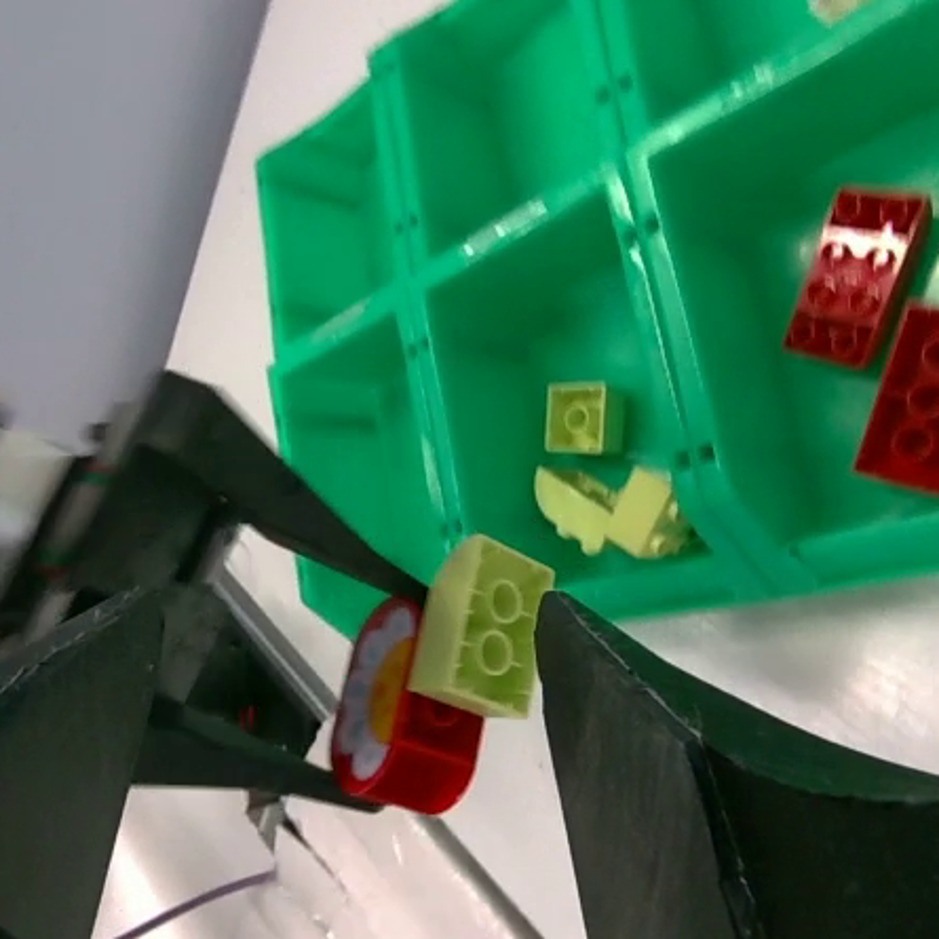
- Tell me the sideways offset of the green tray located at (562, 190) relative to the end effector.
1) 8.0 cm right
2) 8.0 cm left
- 1
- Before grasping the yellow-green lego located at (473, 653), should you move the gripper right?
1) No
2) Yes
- 2
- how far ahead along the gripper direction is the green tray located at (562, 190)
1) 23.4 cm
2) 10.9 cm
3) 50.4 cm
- 1
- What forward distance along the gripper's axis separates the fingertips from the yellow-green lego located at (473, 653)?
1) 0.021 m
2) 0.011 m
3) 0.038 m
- 3
